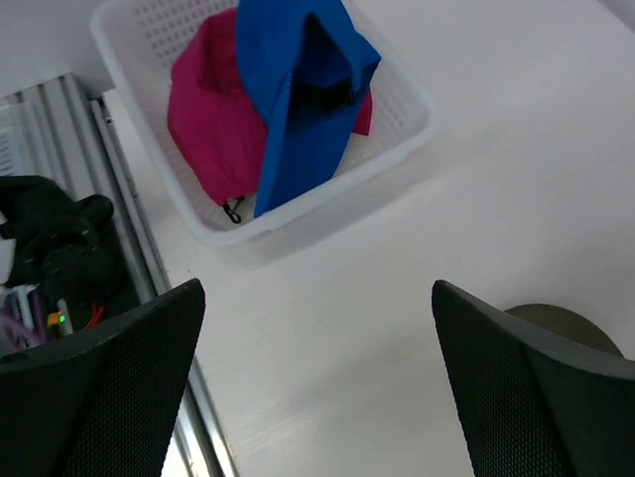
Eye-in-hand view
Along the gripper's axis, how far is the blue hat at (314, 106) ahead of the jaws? 0.263 meters along the approach axis.
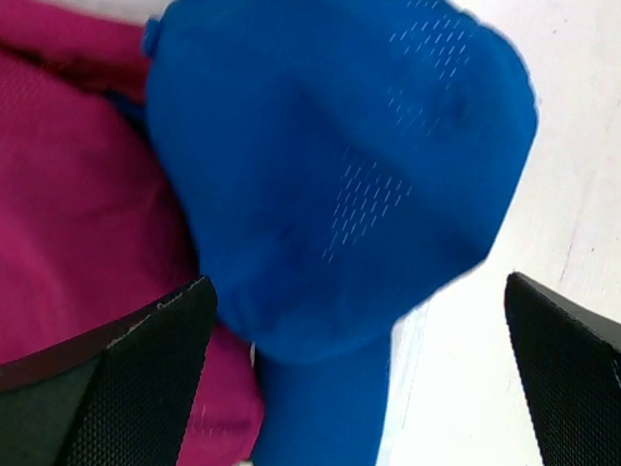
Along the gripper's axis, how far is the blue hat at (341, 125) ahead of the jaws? 0.036 meters along the approach axis.
